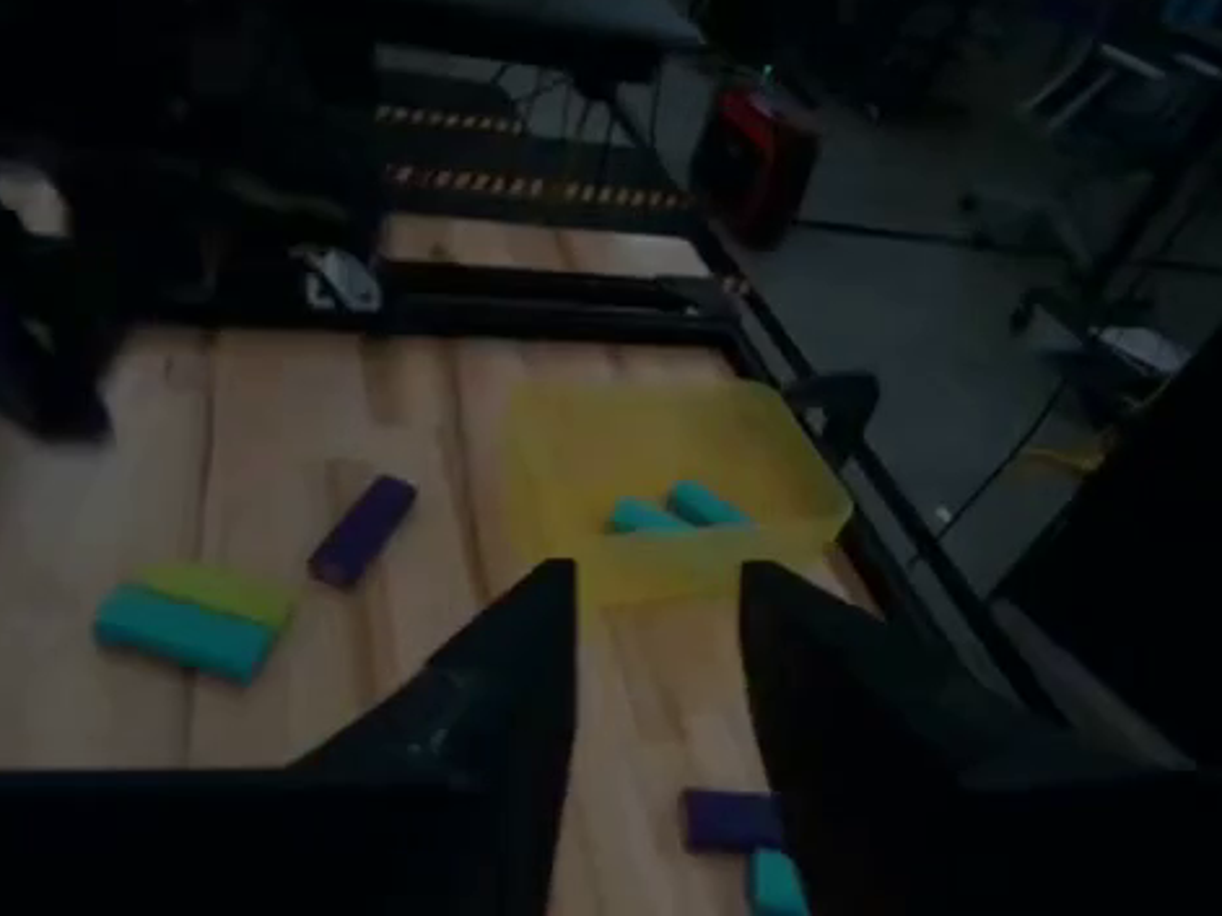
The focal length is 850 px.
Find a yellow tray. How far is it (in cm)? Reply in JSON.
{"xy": [605, 445], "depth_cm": 54.7}
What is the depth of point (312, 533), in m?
0.459
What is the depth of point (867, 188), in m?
3.494
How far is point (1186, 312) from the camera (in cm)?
297.0
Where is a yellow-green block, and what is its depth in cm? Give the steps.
Location: (195, 582)
Edge pixels: (152, 568), (288, 612)
Size in the image = √((288 − 152)² + (612 − 568)²) = 143 px
Real size ≈ 6.8 cm
Distance = focal length × real size ÷ size in the image = 850 × 6.8 ÷ 143 = 40.4 cm
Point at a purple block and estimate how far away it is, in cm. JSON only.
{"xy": [351, 548], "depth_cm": 44.1}
